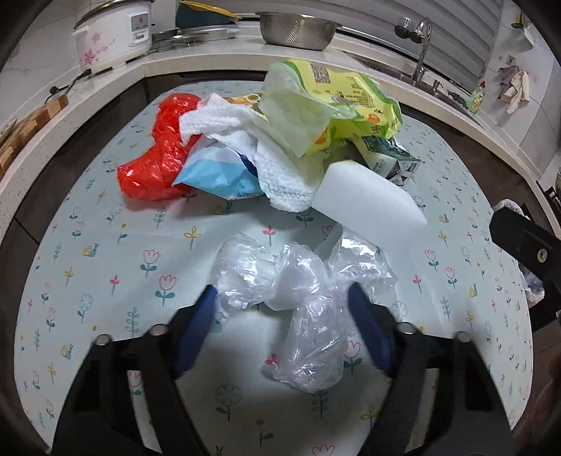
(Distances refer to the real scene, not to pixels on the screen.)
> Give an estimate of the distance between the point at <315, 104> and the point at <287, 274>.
10.4 cm
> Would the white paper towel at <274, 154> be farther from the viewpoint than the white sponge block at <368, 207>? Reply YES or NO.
YES
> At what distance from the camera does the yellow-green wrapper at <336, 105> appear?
12.0 cm
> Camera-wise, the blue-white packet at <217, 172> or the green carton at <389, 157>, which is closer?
the blue-white packet
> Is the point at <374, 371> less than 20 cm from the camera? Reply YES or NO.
YES
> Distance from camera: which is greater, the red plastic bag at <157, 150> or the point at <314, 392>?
the red plastic bag at <157, 150>
